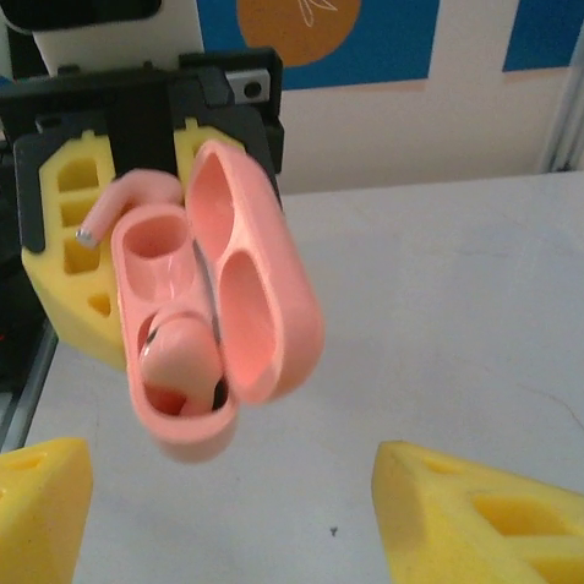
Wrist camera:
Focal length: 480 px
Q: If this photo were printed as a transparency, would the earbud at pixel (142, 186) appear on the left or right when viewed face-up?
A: left
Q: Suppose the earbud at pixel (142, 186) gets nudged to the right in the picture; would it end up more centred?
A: yes
